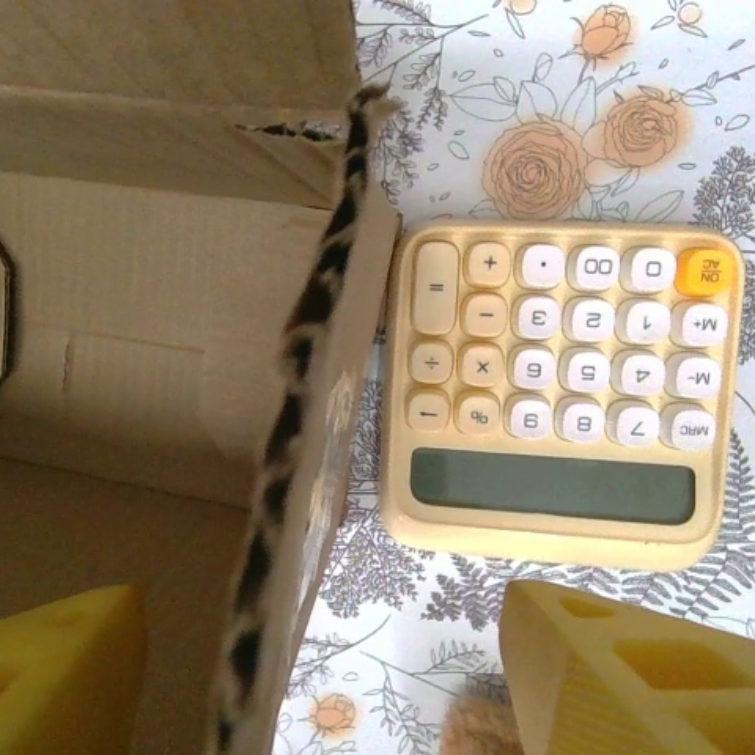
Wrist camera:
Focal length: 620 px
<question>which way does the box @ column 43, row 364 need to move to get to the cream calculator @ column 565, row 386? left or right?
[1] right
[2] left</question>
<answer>1</answer>
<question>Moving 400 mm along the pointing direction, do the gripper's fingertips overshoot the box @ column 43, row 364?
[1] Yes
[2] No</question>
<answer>1</answer>
